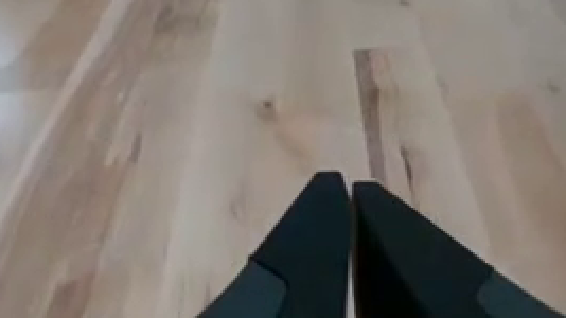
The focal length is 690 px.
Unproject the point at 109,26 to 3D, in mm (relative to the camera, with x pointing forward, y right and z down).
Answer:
(484, -124, -95)

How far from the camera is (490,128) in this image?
0.348m

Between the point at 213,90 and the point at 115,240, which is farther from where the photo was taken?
the point at 213,90

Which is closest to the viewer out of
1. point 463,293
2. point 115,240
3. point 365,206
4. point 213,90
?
point 463,293

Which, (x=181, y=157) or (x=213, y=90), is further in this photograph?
(x=213, y=90)

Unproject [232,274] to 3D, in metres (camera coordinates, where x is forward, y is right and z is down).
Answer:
(0.289, -0.021, 0.047)

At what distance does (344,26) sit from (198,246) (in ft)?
0.677

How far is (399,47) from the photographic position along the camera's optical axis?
1.380 feet

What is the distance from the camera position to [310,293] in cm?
6.9

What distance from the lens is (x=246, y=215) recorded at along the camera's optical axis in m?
0.316

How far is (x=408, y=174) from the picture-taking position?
1.072ft

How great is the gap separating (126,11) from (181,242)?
25.6cm

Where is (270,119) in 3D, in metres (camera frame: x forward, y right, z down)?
(0.373, -0.007, -0.022)

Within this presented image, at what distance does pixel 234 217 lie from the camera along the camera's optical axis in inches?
12.47

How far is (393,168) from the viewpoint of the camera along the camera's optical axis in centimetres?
33.2

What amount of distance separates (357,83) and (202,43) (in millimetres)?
118

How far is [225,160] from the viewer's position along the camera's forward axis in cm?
35.0

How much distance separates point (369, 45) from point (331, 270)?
1.198 feet

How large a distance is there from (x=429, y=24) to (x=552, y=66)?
8.6cm

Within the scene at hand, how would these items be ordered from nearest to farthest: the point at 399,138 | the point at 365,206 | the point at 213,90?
the point at 365,206 → the point at 399,138 → the point at 213,90

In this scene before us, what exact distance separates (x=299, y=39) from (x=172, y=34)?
0.090 m

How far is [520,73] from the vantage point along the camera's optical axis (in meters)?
0.383
